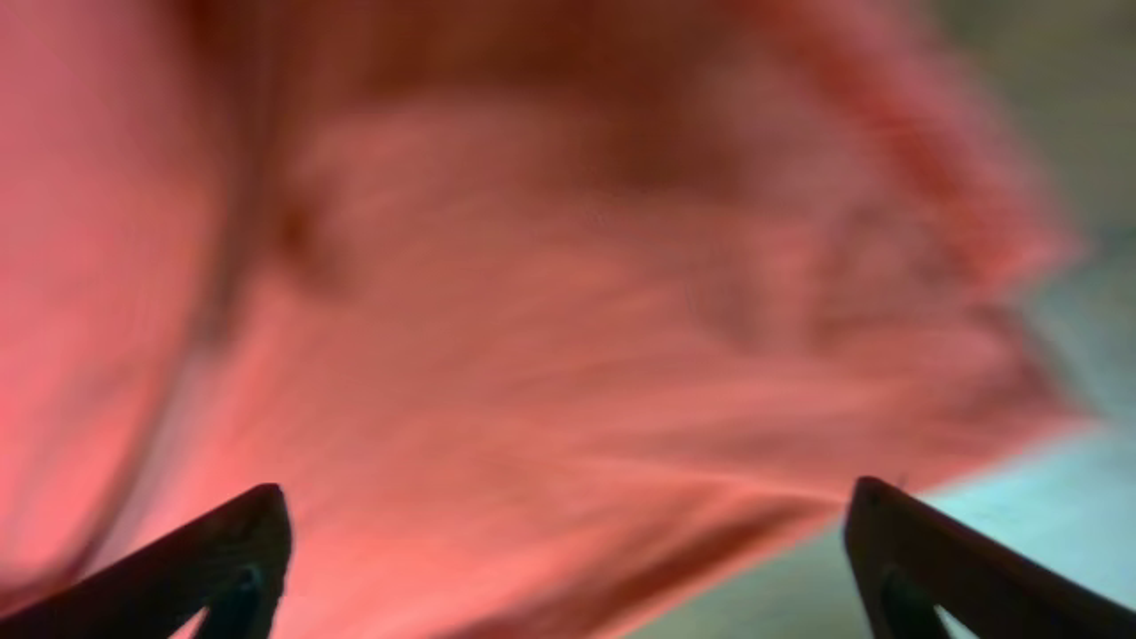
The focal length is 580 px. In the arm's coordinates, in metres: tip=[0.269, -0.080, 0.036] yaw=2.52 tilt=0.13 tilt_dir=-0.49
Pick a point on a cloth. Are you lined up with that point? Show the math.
Cloth: at (593, 389)
Going straight down, the gripper lands at: (589, 374)
Offset right in the image ≈ 0.001 m
Offset up in the image ≈ -0.004 m
Image right, in the arm's axes = (cos(yaw), sin(yaw)) = (cos(2.52), sin(2.52)) = (-0.813, 0.582)
Image up, in the arm's axes = (-sin(yaw), cos(yaw)) = (-0.582, -0.813)
Move = offset right · image right + offset up · image up = 0.001 · (-0.813, 0.582) + (-0.004) · (-0.582, -0.813) = (0.002, 0.004) m
Target = tip + move = (0.269, -0.080) + (0.002, 0.004) = (0.271, -0.076) m
Distance to move = √(0.002² + 0.004²) = 0.004 m
Lined up (within 0.02 m)? 0.004 < 0.02, so yes
